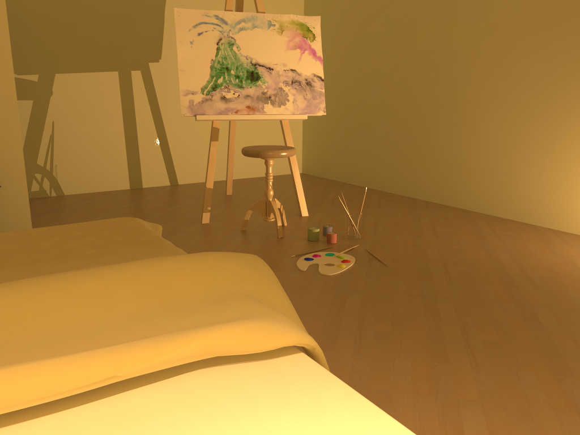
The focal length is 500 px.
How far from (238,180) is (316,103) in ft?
5.97

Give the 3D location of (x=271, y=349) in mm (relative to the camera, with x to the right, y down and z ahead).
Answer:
(-35, 243, 928)

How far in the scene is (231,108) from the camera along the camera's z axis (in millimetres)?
3484

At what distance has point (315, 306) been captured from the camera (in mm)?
2142

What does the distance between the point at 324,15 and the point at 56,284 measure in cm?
476

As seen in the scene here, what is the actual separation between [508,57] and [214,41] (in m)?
2.07

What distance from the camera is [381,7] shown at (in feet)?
14.7

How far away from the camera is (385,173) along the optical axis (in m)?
4.71

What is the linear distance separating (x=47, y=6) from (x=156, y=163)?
1.59 meters

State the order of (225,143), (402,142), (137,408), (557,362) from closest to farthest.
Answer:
(137,408) < (557,362) < (402,142) < (225,143)

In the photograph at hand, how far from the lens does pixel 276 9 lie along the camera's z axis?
17.3 ft

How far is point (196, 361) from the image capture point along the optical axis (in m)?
0.94

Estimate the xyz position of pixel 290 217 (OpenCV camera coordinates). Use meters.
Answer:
(0.01, 0.00, 3.70)

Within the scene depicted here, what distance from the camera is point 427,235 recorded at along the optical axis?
128 inches

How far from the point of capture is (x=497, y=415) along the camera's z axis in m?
1.41

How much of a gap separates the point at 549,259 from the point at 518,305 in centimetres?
78

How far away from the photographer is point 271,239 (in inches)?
124

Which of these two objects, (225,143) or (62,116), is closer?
(62,116)

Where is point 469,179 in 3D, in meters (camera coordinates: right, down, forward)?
(1.41, -0.30, 3.94)

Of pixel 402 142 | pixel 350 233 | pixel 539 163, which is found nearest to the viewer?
pixel 350 233

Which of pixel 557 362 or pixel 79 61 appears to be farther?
pixel 79 61

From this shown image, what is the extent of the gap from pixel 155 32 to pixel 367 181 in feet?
7.99

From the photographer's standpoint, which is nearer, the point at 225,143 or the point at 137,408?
the point at 137,408
